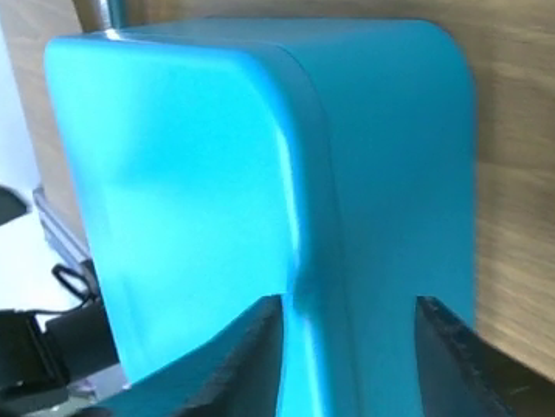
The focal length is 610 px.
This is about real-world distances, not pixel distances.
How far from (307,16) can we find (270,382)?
14.7 centimetres

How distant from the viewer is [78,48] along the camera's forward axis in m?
0.222

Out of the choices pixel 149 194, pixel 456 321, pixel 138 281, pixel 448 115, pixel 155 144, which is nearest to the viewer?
pixel 456 321

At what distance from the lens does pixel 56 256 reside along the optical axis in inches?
35.71

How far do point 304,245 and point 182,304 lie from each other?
0.311 ft

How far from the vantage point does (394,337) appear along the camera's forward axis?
163mm

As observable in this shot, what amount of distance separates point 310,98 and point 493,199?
70 millimetres

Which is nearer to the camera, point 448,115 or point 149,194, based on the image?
point 448,115

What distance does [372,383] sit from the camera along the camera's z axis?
6.37 inches

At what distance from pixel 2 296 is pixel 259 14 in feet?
2.476

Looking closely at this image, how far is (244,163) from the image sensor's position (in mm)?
150

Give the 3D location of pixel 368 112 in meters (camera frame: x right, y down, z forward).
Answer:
(0.021, -0.023, 0.142)

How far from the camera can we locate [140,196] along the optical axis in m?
0.219

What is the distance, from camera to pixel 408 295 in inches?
6.42

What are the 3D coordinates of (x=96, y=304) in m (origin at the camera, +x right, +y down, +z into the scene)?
(-0.158, 0.085, 0.553)

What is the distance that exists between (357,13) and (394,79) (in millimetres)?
61

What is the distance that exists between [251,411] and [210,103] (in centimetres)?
7.8

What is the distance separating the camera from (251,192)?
0.152m

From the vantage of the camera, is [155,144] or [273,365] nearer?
[273,365]

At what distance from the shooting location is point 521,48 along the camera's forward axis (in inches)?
5.75

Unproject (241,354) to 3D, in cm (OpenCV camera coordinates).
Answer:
(-0.6, 2.5, 10.4)

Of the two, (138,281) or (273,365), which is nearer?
(273,365)

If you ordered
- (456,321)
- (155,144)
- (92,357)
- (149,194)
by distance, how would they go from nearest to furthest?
(456,321) → (155,144) → (149,194) → (92,357)
